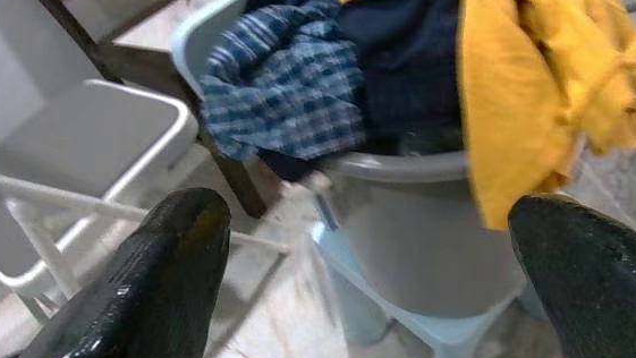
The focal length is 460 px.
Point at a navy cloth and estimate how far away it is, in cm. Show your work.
Pixel: (400, 25)
Opposite edges: (352, 40), (455, 43)
Span in pixels = √((455 - 352)² + (43 - 40)²) = 103 px
Real span ≈ 7.5 cm
Distance from the camera = focal length · real span / span in pixels = 460 · 7.5 / 103 = 33.5 cm
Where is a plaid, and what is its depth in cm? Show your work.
Pixel: (282, 82)
Opposite edges: (203, 86), (363, 79)
Span in pixels = √((363 - 203)² + (86 - 79)²) = 160 px
Real span ≈ 12.3 cm
Distance from the camera = focal length · real span / span in pixels = 460 · 12.3 / 160 = 35.4 cm
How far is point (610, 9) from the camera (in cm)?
30.5
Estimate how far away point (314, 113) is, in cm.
33.5
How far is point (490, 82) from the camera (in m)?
0.307
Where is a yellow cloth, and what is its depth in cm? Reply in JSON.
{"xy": [557, 65], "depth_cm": 31.5}
